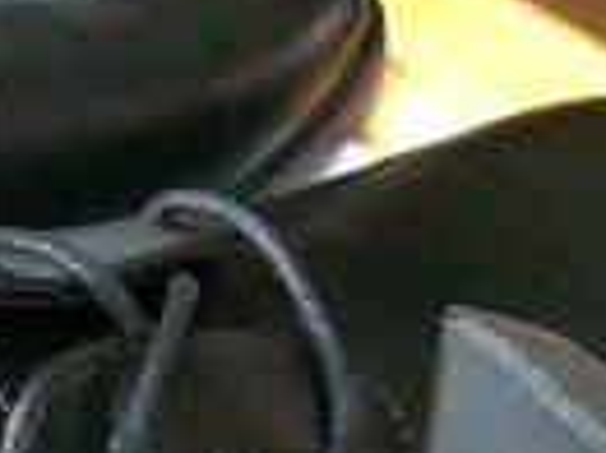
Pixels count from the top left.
(1) From this vantage point, how far off is the spot at pixel <326, 270>?
Solution: The camera is 6.6 in from the spot at pixel <326, 270>.
(2) Depth to the spot at pixel <20, 187>, please.
Solution: It's roughly 7.5 in from the lens.
(3) Tell me how far into the scene the spot at pixel <525, 201> sits, measured from the camera.
Solution: About 7.9 in from the camera.
